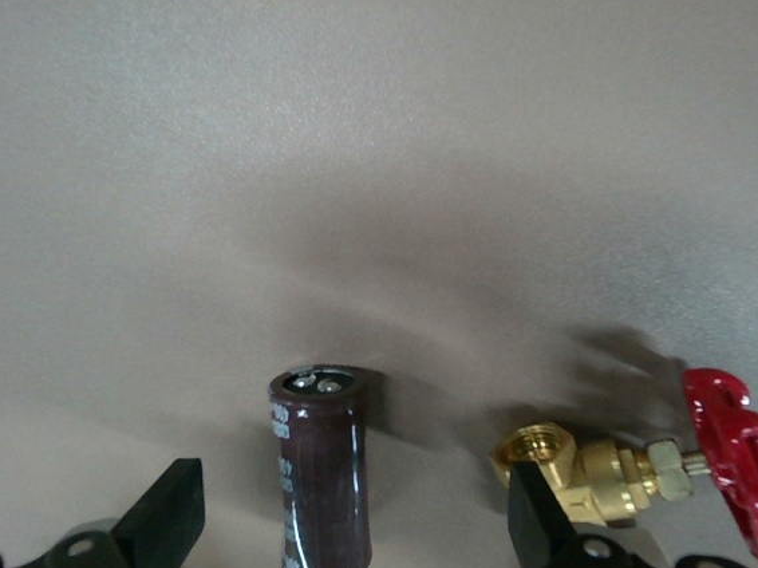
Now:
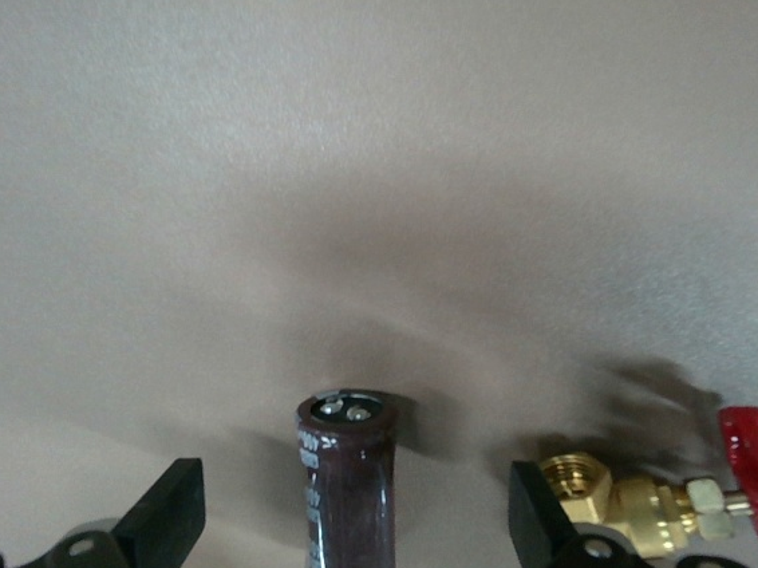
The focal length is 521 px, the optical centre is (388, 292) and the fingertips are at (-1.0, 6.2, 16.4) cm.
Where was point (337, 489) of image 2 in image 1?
[309, 458]
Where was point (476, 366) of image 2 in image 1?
[446, 340]
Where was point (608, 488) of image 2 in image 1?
[572, 454]
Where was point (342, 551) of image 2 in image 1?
[314, 519]
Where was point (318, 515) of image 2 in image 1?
[290, 484]
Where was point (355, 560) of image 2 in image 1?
[328, 528]
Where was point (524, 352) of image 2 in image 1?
[494, 327]
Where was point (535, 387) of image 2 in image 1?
[504, 360]
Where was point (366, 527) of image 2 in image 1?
[338, 495]
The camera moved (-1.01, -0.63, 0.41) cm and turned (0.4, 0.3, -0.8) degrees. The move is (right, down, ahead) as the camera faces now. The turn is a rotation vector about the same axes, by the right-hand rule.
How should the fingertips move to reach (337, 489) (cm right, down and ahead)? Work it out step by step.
Same point in image 1: (309, 458)
Lens distortion: small
Corrected for the turn = (309, 458) rotated by (-0.4, -0.3, 0.8) degrees = (304, 461)
Shift in x = 304 - 337 = -33 px
Pixels from centre = 304 - 388 = -84 px
Depth = (focal length * move right - pixels from centre * move ahead) / shift = (521 * (-1.01) - (-84) * 0.41) / (-33) = (-526.21 - (-34.44)) / (-33) = -491.77 / (-33) = 14.9 cm
Right of the camera = (x - centre x) * depth / focal length = (337 - 388) * 14.9 / 521 = -1.5 cm
Down from the camera = (y - centre y) * depth / focal length = (489 - 292) * 14.9 / 521 = 5.6 cm
From the fingertips = (right, down, depth) - fingertips = (-1.5, 5.6, 14.9) - (-1.0, 6.2, 16.4) = (-0.5, -0.6, -1.5) cm
Would closing now pinch that exact spot? yes
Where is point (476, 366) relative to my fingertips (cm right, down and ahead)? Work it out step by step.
Same point in image 1: (446, 340)
Lens distortion: small
Corrected for the turn = (446, 340) rotated by (-0.4, -0.3, 0.8) degrees = (443, 344)
Shift in x = 443 - 476 = -33 px
Pixels from centre = 443 - 388 = 55 px
Depth = (focal length * move right - pixels from centre * move ahead) / shift = (521 * (-1.01) - 55 * 0.41) / (-33) = (-526.21 - 22.55) / (-33) = -548.76 / (-33) = 16.6 cm
Right of the camera = (x - centre x) * depth / focal length = (476 - 388) * 16.6 / 521 = 2.8 cm
Down from the camera = (y - centre y) * depth / focal length = (366 - 292) * 16.6 / 521 = 2.4 cm
From the fingertips = (right, down, depth) - fingertips = (2.8, 2.4, 16.6) - (-1.0, 6.2, 16.4) = (3.8, -3.8, 0.2) cm
Would closing now pinch that exact spot? no
